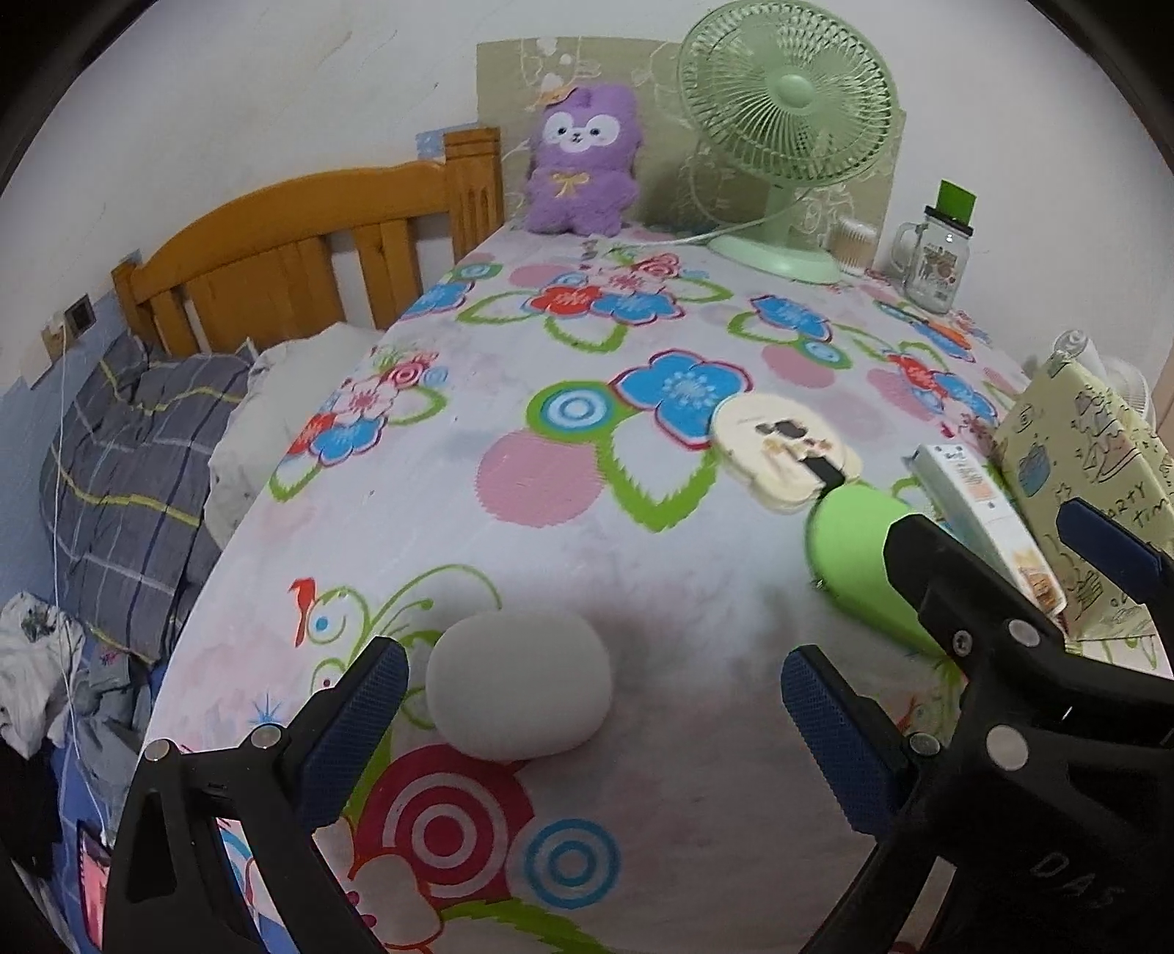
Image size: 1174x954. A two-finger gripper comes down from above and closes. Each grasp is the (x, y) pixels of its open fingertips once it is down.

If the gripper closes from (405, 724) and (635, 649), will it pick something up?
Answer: Yes

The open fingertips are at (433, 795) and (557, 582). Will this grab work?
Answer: Yes

